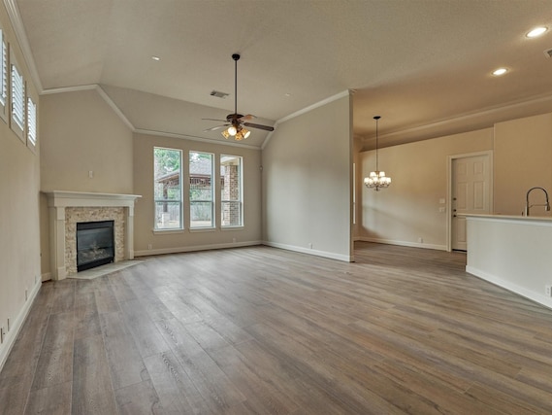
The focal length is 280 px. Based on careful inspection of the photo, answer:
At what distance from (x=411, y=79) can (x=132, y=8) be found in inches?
186

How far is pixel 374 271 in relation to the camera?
515 cm

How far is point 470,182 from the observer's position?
7155mm

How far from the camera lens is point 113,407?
1.63 meters

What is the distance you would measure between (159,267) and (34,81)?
3.62 meters

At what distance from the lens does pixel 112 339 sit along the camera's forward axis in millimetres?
2481

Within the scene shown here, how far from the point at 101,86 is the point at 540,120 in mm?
8930

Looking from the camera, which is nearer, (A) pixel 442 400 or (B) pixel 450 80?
(A) pixel 442 400

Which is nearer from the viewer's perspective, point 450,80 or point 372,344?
point 372,344

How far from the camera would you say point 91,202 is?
512 centimetres

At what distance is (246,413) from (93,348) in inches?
62.4

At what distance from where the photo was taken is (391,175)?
8650 mm

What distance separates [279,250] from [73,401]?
19.7 ft

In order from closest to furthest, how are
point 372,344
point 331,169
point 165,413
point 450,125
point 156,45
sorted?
1. point 165,413
2. point 372,344
3. point 156,45
4. point 331,169
5. point 450,125

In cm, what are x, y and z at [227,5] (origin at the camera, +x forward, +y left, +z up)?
(322, 58, 238)

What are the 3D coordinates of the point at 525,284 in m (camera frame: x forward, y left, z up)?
(3.76, -3.26, -1.01)

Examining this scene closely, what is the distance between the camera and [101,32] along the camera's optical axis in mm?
3490

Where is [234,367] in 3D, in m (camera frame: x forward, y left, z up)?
(2.07, 0.32, -1.21)

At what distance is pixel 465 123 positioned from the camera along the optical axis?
740cm

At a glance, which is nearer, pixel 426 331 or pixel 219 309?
pixel 426 331

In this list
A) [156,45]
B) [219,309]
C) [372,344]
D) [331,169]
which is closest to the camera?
[372,344]

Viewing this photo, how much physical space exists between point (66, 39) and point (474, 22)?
520 cm

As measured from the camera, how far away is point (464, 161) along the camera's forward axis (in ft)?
23.7
